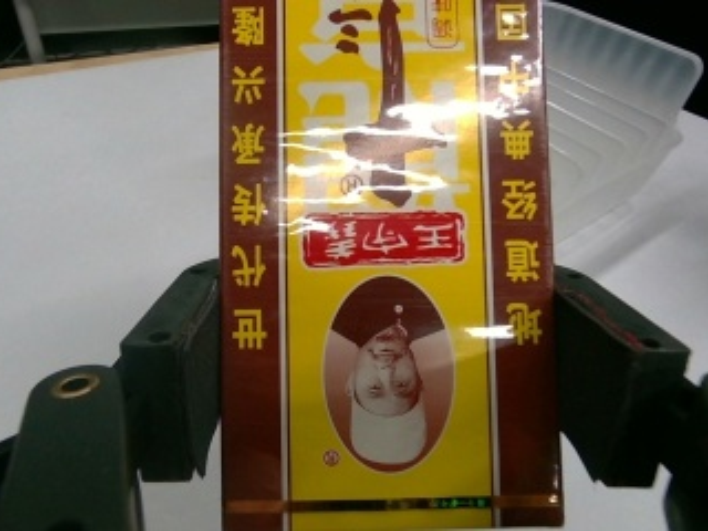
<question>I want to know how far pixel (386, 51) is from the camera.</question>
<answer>The camera is 0.086 m from pixel (386, 51).</answer>
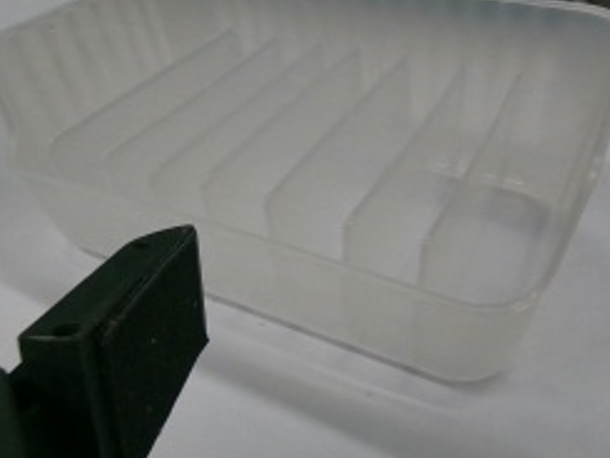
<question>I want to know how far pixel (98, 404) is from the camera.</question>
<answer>The camera is 0.069 m from pixel (98, 404).</answer>
